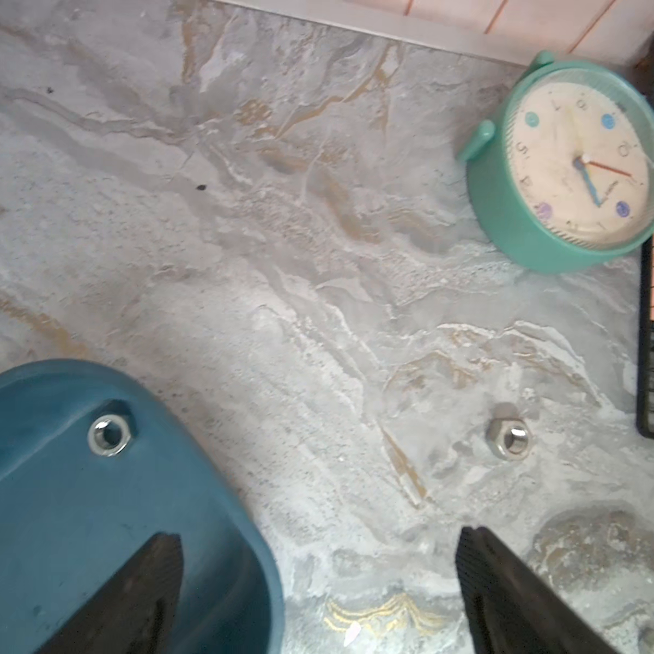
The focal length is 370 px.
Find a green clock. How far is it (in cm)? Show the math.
Position in the image: (567, 159)
Edge pixels: (497, 110), (648, 237)
Span in the image = sqrt((648 - 497)**2 + (237 - 110)**2) = 197 px
Physical span ~ 12.1 cm
Depth = focal length * physical span / span in the image = 370 * 12.1 / 197 = 22.7 cm
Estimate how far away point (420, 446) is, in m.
0.232
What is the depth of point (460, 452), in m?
0.236
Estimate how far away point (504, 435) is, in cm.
23.2
